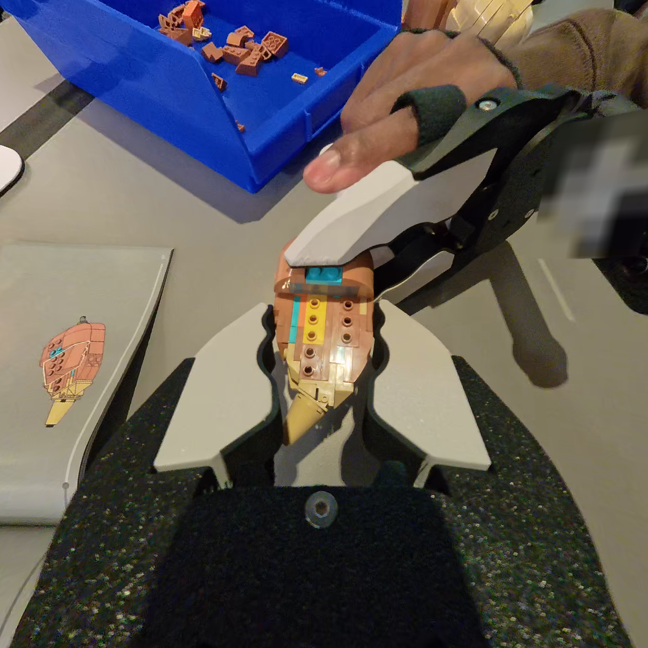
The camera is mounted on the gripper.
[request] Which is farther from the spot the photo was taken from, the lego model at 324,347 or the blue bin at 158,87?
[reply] The blue bin
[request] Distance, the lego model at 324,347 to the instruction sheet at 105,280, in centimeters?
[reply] 18.5 centimeters
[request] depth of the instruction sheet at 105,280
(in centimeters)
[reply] 20.1 centimeters
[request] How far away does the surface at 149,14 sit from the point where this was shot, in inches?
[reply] 12.2 inches
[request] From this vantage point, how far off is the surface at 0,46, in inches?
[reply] 12.1 inches
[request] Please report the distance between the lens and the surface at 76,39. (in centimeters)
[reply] 20.1 centimeters
